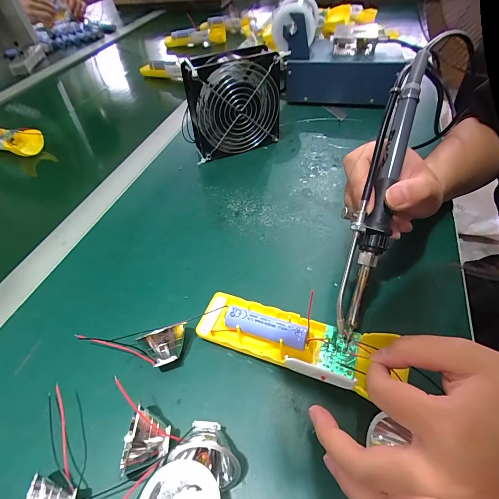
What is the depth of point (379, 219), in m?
0.205
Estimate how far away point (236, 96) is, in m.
0.399
